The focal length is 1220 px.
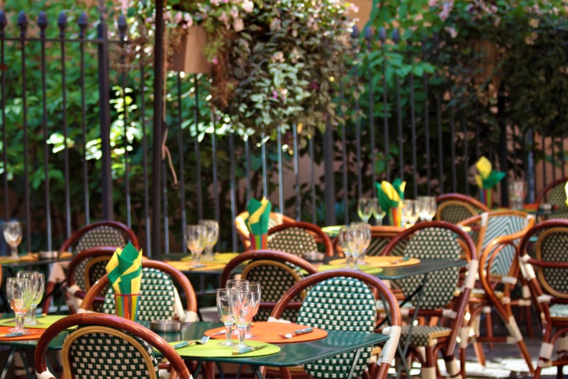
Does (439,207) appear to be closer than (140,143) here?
Yes

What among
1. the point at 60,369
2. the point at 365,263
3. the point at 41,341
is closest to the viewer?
the point at 41,341

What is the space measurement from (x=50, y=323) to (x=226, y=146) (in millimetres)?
6264

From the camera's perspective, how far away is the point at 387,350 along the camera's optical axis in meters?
4.26

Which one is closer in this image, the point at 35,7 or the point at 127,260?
the point at 127,260

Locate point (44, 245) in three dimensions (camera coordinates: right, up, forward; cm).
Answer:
(-245, -57, 1235)

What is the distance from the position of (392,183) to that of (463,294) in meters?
3.73

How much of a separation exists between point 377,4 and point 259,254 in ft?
24.0

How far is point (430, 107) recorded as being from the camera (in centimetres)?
1134

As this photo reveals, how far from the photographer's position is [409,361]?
637cm

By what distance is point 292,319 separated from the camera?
17.8 ft

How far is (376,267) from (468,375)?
1992 mm

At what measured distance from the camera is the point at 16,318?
4.52 m

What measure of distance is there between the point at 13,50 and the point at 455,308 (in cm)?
555

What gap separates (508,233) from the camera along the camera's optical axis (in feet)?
26.9

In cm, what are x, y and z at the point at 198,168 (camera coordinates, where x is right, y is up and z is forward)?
(-58, 14, 816)

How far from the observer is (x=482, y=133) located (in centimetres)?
1118

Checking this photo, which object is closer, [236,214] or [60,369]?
[60,369]

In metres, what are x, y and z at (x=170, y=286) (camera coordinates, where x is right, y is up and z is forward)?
(-0.49, -0.42, 5.22)

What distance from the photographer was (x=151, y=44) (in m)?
8.17

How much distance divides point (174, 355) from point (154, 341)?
2.7 inches

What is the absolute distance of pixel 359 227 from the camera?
599 cm

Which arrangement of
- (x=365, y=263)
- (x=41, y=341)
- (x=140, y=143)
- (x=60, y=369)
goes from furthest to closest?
(x=140, y=143), (x=60, y=369), (x=365, y=263), (x=41, y=341)
